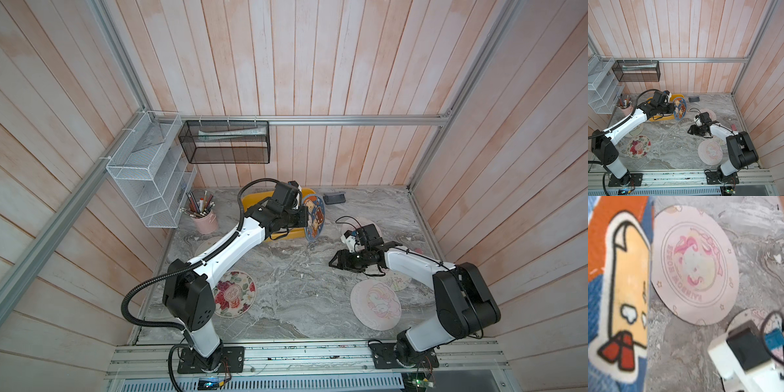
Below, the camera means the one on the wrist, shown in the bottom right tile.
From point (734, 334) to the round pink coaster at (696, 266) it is 18.3 cm.
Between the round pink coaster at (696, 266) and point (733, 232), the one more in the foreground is the round pink coaster at (696, 266).
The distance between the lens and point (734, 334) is 25.4 cm.
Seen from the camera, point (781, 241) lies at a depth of 55.9 cm.
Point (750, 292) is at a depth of 48.0 cm.
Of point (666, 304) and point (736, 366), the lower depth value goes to point (736, 366).
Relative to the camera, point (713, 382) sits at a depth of 40.0 cm.
